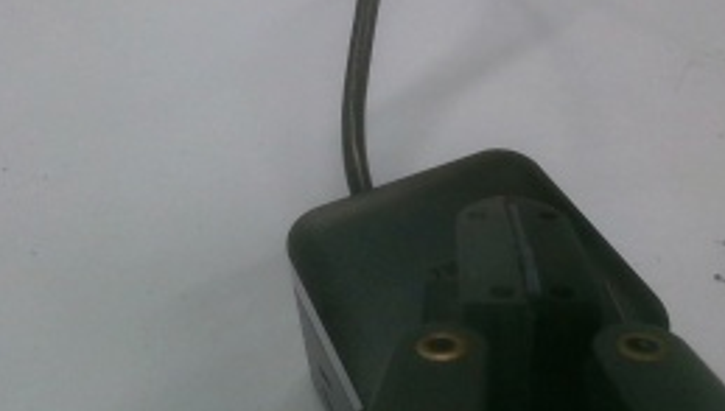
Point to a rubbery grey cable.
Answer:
(362,60)

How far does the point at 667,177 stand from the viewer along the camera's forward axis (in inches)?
8.28

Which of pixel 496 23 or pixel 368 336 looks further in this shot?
pixel 496 23

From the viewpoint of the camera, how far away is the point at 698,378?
0.061m

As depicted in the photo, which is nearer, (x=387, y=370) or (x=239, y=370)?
(x=387, y=370)

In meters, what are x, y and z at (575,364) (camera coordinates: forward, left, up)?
(0.075, -0.027, -0.021)

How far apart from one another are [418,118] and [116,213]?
109 millimetres

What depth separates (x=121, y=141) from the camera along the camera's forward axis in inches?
8.95

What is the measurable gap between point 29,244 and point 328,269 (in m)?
0.124

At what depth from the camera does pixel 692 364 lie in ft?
0.209

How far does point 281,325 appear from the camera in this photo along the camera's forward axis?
176 millimetres

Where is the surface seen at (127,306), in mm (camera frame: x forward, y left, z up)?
(182, 65, -29)

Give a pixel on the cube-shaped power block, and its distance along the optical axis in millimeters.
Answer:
(415, 244), 116 millimeters

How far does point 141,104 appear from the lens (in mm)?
240

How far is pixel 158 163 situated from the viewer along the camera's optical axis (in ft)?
0.720

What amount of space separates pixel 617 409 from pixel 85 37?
0.873 ft

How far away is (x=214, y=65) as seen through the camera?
25.5 centimetres

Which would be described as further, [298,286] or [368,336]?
[298,286]

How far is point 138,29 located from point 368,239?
19.7cm
